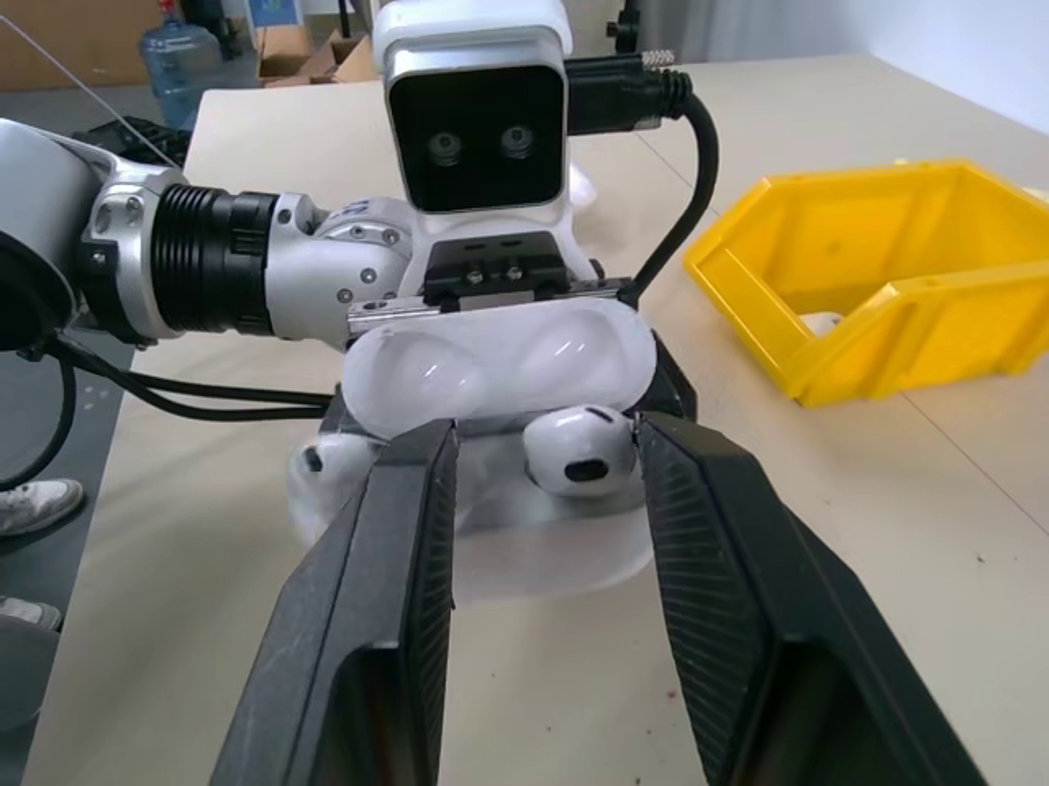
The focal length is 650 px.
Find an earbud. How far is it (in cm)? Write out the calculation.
Location: (577, 447)
Opposite edges: (574, 406), (584, 497)
Size in the image = √((584 − 574)² + (497 − 406)²) = 92 px
True size ≈ 1.7 cm
Distance = focal length × true size ÷ size in the image = 650 × 1.7 ÷ 92 = 12.0 cm
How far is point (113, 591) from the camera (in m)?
0.263
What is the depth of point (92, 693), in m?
0.232
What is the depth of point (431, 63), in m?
0.135
